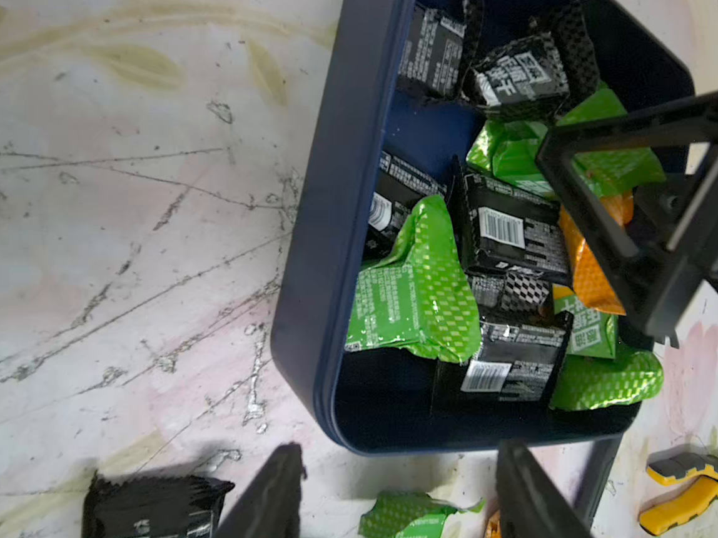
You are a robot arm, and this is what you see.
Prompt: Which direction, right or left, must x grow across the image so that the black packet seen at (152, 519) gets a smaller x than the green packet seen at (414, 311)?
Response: right

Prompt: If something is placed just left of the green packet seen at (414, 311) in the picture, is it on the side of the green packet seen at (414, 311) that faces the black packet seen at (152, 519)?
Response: yes

